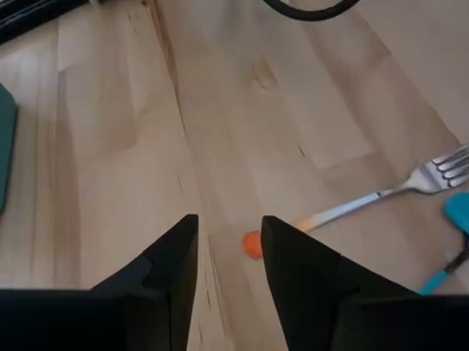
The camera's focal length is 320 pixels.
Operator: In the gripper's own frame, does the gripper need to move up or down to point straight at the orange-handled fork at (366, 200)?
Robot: down
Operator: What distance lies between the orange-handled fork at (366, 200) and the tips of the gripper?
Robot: approximately 13.8 cm
